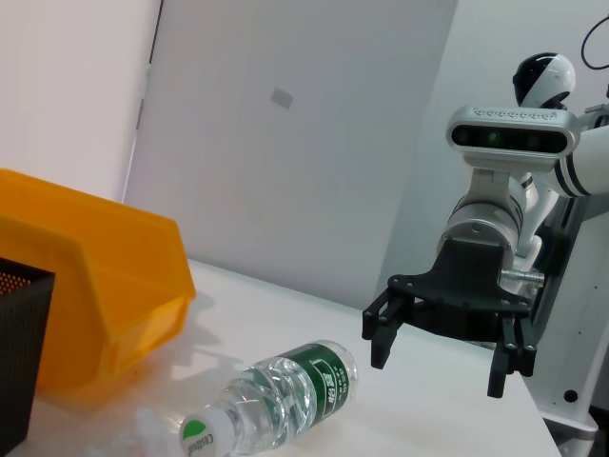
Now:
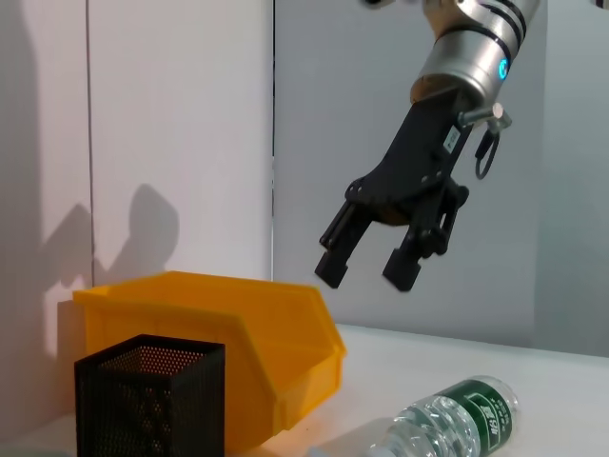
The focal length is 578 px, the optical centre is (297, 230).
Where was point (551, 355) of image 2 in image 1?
hidden
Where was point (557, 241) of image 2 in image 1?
[407, 212]
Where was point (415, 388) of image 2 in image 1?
[257, 340]
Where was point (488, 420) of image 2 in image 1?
[328, 388]
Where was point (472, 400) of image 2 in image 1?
[316, 366]
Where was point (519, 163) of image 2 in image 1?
[400, 133]
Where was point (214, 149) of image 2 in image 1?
[82, 38]
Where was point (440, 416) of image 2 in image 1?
[281, 379]
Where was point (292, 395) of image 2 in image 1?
[127, 337]
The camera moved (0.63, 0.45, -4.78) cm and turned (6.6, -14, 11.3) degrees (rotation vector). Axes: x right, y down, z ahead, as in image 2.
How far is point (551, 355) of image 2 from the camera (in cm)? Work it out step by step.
Same point in image 1: hidden, so can't triangulate
Depth by eye ~ 75.3 cm
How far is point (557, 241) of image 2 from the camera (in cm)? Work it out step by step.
Same point in image 1: (407, 212)
Lens distortion: small
With the camera's turn undone = (407, 212) rotated by (-6.6, 14, -11.3) degrees = (564, 242)
Shift in x = 564 - 557 = 7 px, too small to triangulate
Depth by eye ~ 183.7 cm
